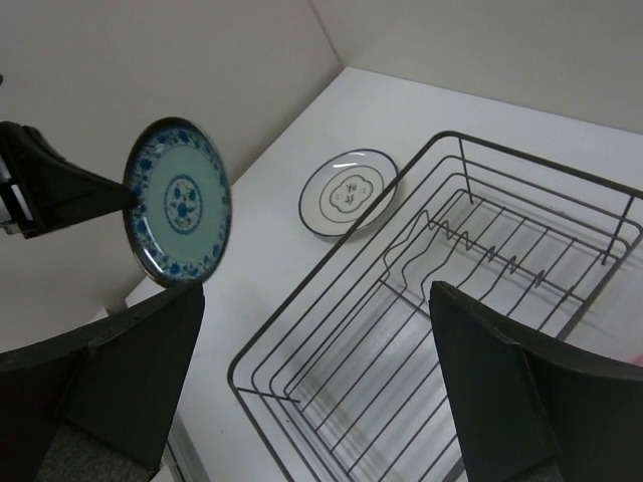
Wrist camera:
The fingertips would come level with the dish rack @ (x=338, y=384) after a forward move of 3.9in.
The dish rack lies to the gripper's right.
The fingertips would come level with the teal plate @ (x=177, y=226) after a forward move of 6.3in.
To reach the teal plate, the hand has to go left.
